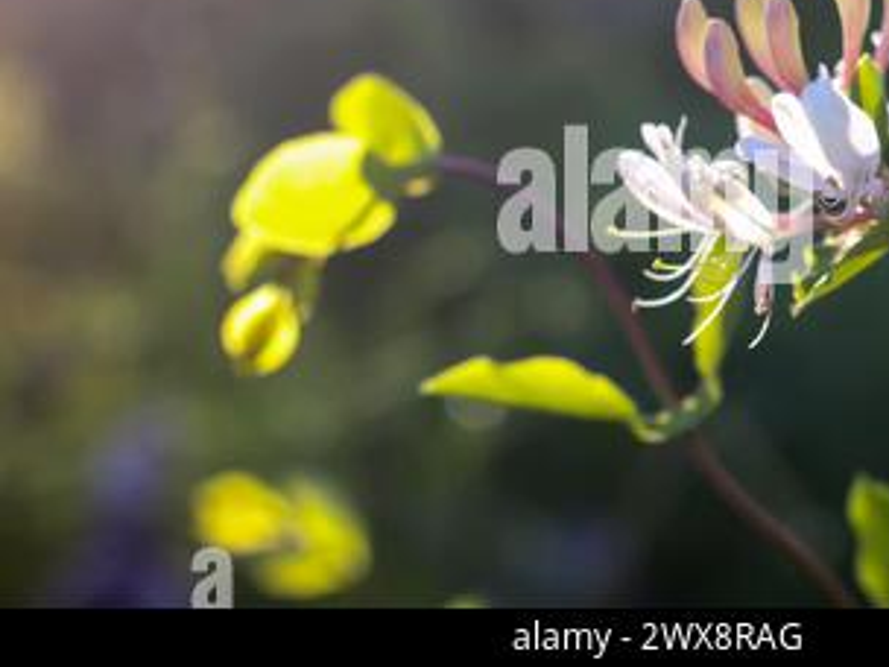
How far does the green leaf at (571, 393) lie from the point of view of this shot in cm? Reply in plain English.
The green leaf at (571, 393) has a depth from the camera of 39.9 centimeters.
real length of the green leaf at (571, 393) in cm? Reply in plain English.
The estimate for the length of the green leaf at (571, 393) is 4.3 centimeters.
dist the green leaf at (571, 393) to the curved stamen at (720, 302) in cm? Reply in plain English.
The direct distance between the green leaf at (571, 393) and the curved stamen at (720, 302) works out to 3.8 centimeters.
Not the length, the width: how wide is the curved stamen at (720, 302) in cm? Reply in plain English.
Edge to edge, the curved stamen at (720, 302) spans 0.1 centimeters.
What's the distance to the curved stamen at (720, 302) from the camera position in cm? Reply in plain English.
The distance from the camera to the curved stamen at (720, 302) is 37.2 centimeters.
